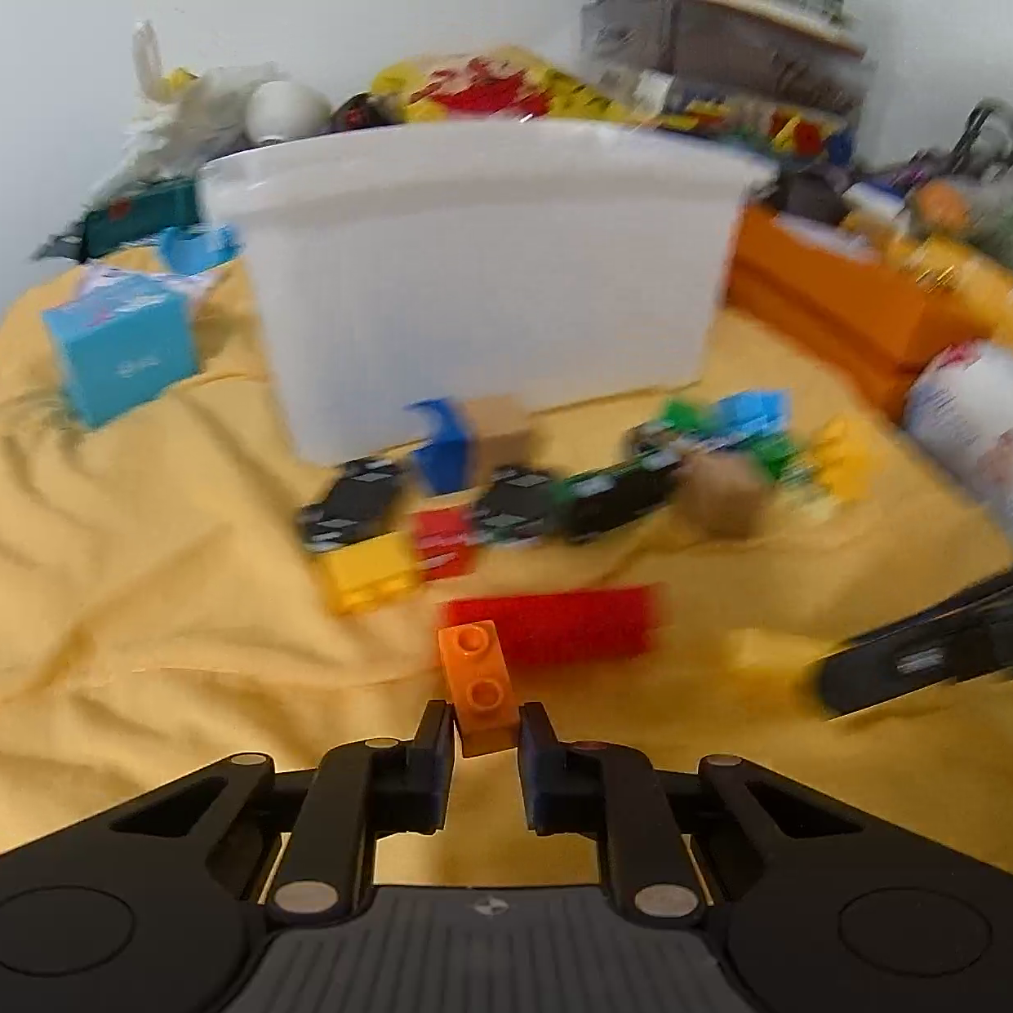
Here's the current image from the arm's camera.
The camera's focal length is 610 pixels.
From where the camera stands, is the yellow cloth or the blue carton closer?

In the depth comparison of the yellow cloth and the blue carton, the closer one is the yellow cloth.

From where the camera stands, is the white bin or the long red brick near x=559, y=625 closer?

In the depth comparison of the white bin and the long red brick near x=559, y=625, the closer one is the long red brick.

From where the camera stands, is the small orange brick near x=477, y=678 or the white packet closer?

In the depth comparison of the small orange brick near x=477, y=678 and the white packet, the closer one is the small orange brick.

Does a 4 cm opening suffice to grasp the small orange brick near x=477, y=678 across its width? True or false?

True.

